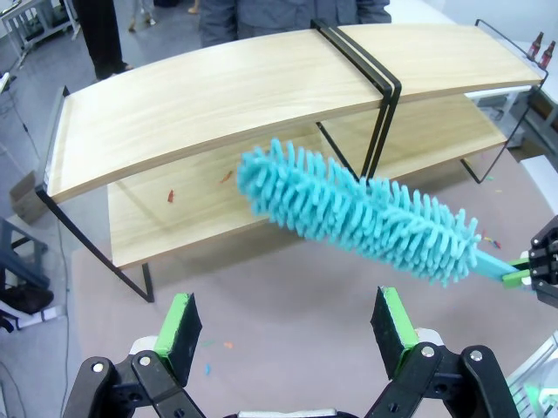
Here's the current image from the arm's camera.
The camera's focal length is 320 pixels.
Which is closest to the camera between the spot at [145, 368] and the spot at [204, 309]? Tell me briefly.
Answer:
The spot at [145, 368], I think.
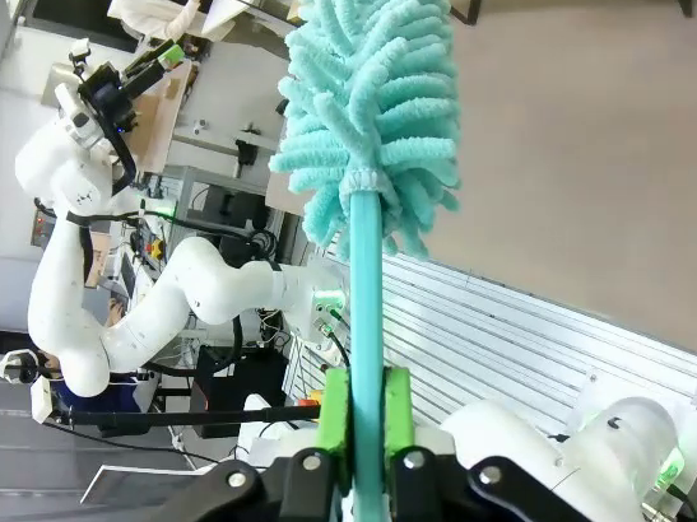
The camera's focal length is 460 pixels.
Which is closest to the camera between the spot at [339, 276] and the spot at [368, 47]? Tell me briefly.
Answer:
The spot at [368, 47], I think.
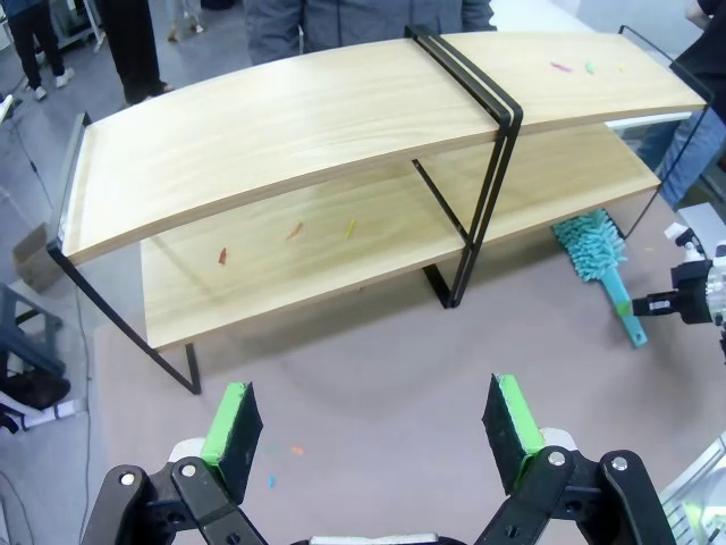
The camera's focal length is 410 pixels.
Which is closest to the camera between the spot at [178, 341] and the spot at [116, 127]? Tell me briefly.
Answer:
The spot at [116, 127], I think.
